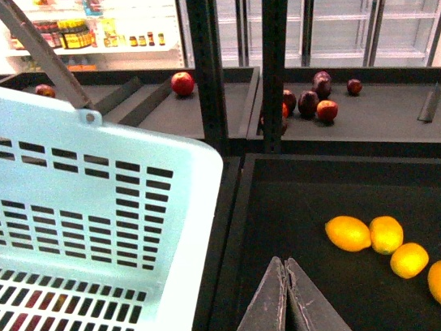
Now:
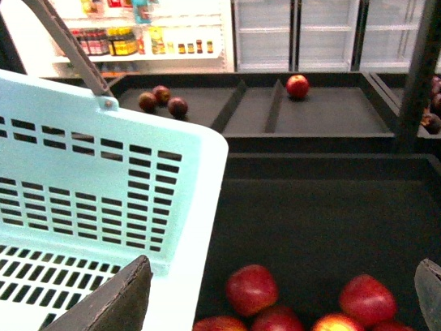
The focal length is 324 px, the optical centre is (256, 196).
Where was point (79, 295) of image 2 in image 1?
[66, 321]
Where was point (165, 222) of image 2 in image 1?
[158, 241]
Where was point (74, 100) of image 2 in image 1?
[53, 114]
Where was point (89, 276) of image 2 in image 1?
[77, 298]
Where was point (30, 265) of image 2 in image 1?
[14, 288]
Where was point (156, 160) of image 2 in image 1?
[146, 176]
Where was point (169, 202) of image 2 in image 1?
[161, 220]
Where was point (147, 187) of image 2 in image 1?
[136, 205]
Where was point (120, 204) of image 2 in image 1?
[108, 222]
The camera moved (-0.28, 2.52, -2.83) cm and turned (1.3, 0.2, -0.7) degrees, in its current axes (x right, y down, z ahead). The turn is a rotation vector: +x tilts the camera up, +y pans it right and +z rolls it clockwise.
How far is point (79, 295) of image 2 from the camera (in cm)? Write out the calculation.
Same point in image 1: (66, 321)
Lens distortion: small
Corrected for the turn = (66, 321) rotated by (-1.3, -0.2, 0.7) degrees = (61, 327)
Disparity in y = 327 - 295 = 32 px
Pixels from centre = 327 - 196 = 131 px
Depth = (focal length × move down - pixels from centre × move ahead) / disparity = (324 × 2.52 - 131 × (-2.83)) / 32 = (816.48 - (-370.73)) / 32 = 1187.21 / 32 = 37.1 cm
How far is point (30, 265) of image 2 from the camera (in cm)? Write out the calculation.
Same point in image 1: (14, 288)
Lens distortion: small
Corrected for the turn = (14, 288) rotated by (-1.3, -0.2, 0.7) degrees = (9, 293)
Disparity in y = 293 - 265 = 28 px
Pixels from centre = 293 - 196 = 97 px
Depth = (focal length × move down - pixels from centre × move ahead) / disparity = (324 × 2.52 - 97 × (-2.83)) / 28 = (816.48 - (-274.51)) / 28 = 1090.99 / 28 = 39.0 cm
